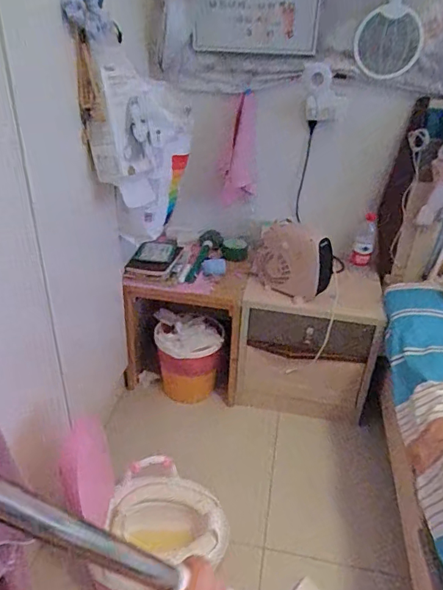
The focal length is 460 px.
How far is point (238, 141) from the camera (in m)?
1.637
